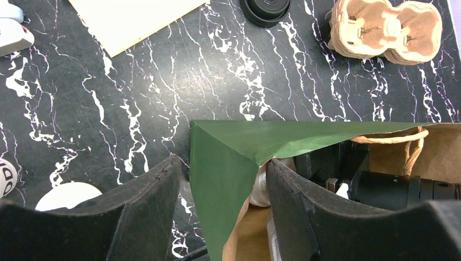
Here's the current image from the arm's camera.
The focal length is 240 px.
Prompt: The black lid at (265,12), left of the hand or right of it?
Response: Hmm, right.

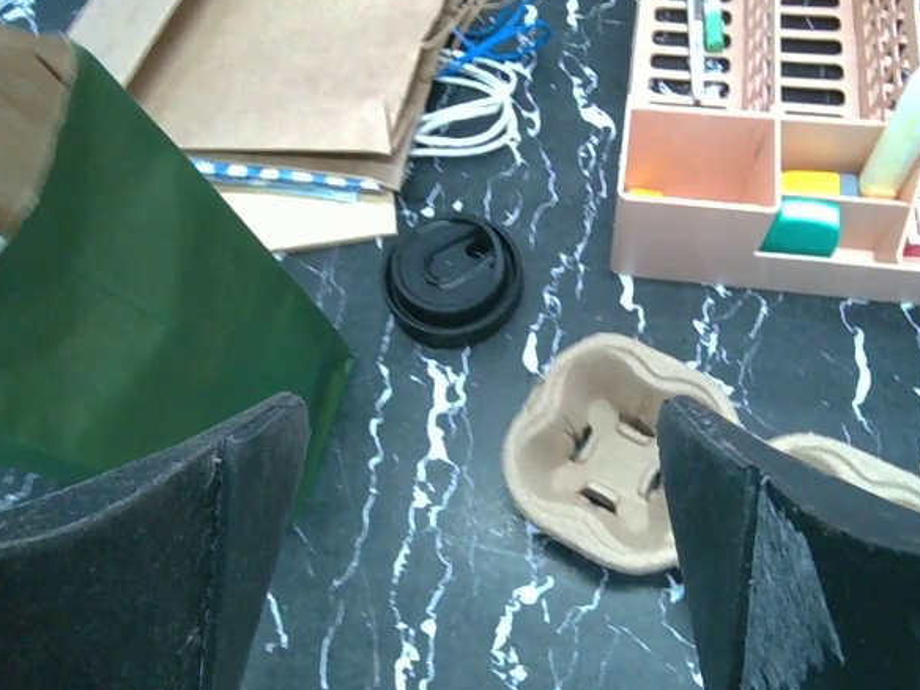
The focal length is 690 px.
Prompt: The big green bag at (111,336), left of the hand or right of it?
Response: Hmm, left.

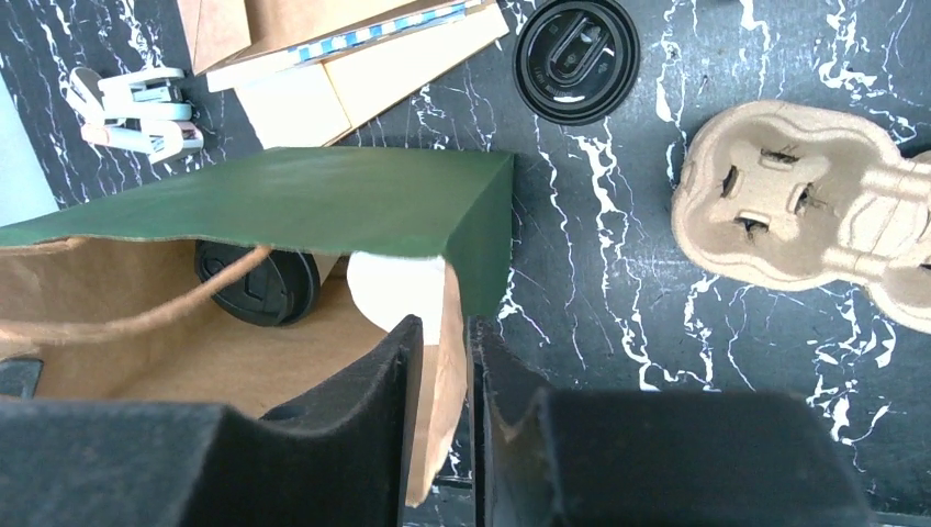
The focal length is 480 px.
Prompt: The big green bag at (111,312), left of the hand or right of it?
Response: Hmm, left.

